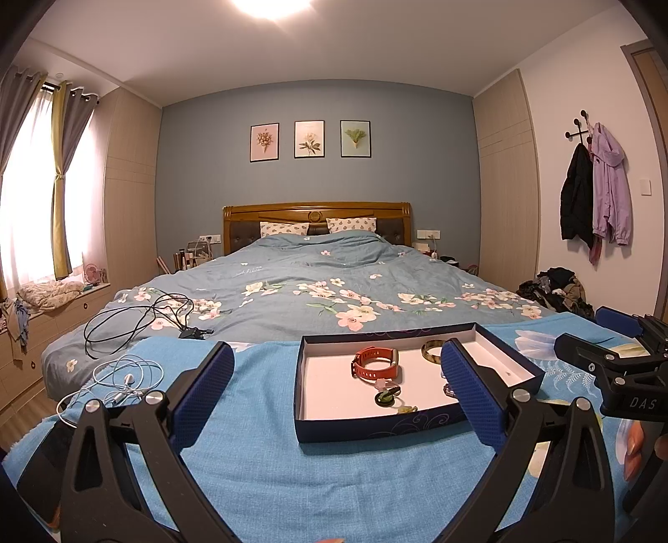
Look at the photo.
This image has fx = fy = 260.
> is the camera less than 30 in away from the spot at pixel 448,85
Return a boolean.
False
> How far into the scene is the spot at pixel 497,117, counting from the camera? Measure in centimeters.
186.3 cm
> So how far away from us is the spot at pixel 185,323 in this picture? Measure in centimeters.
69.8 cm
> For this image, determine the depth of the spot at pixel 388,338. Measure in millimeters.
389 mm
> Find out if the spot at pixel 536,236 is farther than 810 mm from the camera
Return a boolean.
True
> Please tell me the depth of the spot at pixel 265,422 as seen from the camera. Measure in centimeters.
22.9 cm
